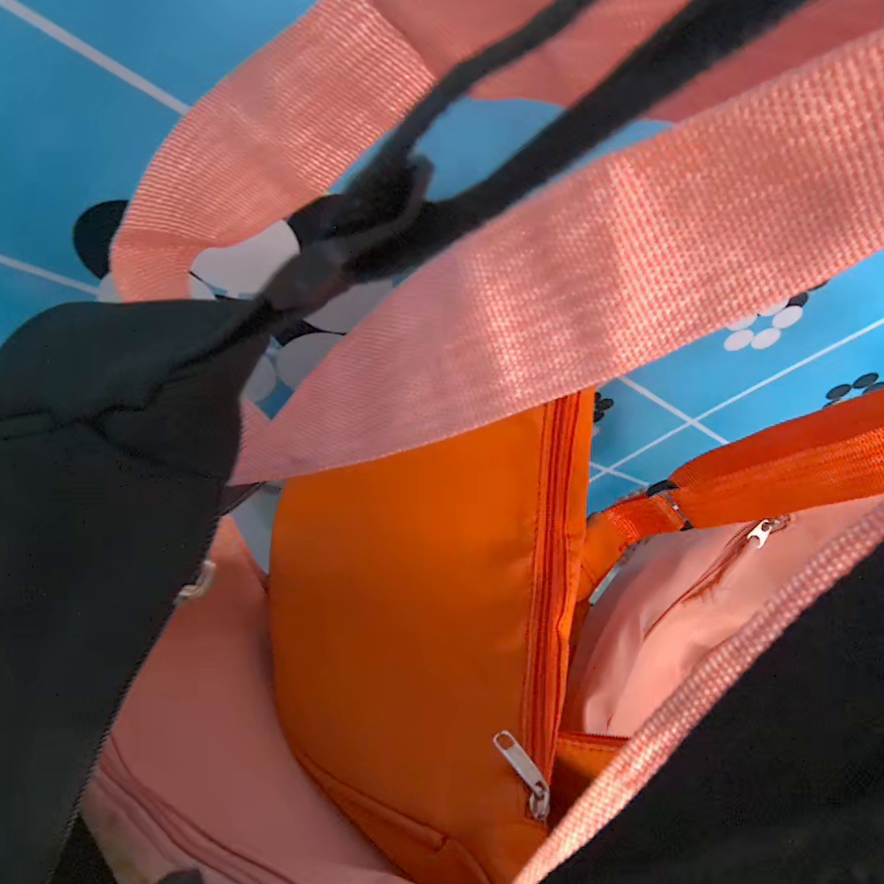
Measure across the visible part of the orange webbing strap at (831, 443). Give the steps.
Real span ≈ 3.7 cm
Endpoints: (820, 410), (851, 499)
Span in pixels = √((851 - 820)² + (499 - 410)²) = 94 px
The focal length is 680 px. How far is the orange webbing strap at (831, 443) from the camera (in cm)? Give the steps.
Distance = focal length × real span / span in pixels = 680 × 3.7 / 94 = 26.8 cm
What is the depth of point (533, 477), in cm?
33.6
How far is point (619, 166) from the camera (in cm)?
11.9
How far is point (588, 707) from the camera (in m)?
0.38
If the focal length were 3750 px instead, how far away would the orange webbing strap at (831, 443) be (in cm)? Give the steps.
Distance = focal length × real span / span in pixels = 3750 × 3.7 / 94 = 147.6 cm
